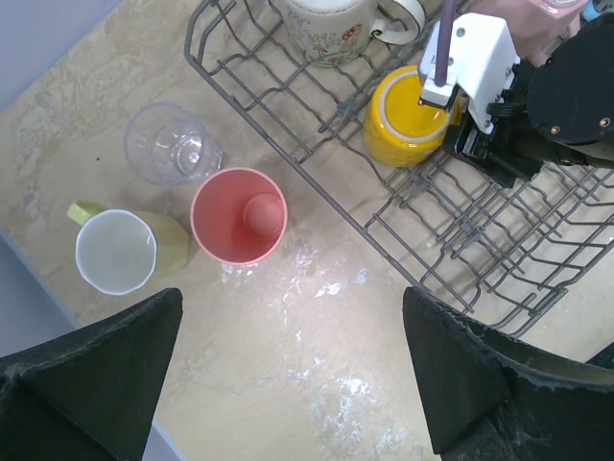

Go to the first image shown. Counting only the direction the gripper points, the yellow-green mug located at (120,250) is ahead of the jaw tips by 178 mm.
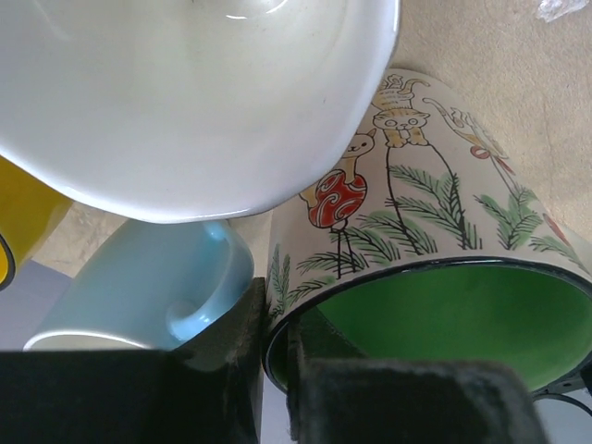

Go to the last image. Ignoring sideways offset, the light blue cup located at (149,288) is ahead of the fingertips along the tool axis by 6 mm.
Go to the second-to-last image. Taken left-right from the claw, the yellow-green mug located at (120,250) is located 198 mm left.
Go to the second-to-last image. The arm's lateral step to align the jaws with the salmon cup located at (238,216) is 77 mm left.
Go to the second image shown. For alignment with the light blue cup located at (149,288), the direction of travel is left.
